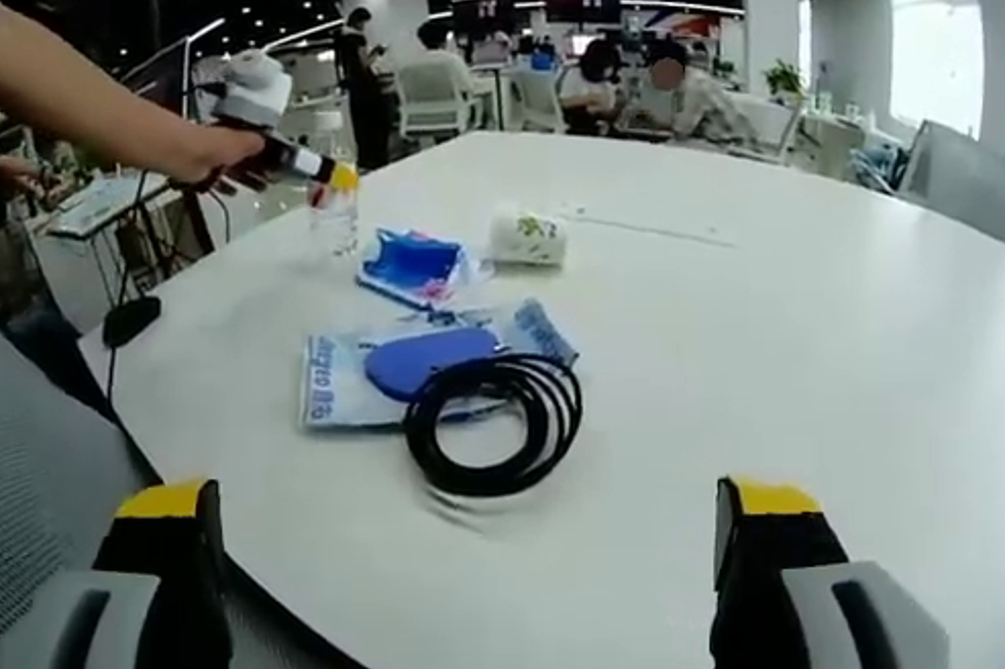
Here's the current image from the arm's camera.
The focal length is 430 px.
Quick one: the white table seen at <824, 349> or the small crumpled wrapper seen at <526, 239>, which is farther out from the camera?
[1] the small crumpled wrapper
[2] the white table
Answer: [1] the small crumpled wrapper
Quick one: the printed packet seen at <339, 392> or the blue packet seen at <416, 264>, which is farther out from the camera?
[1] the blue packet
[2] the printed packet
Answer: [1] the blue packet
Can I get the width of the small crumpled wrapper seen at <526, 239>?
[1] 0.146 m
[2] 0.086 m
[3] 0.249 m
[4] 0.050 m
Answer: [2] 0.086 m
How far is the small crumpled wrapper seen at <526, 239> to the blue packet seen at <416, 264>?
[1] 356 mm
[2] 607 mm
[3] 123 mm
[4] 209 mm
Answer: [3] 123 mm
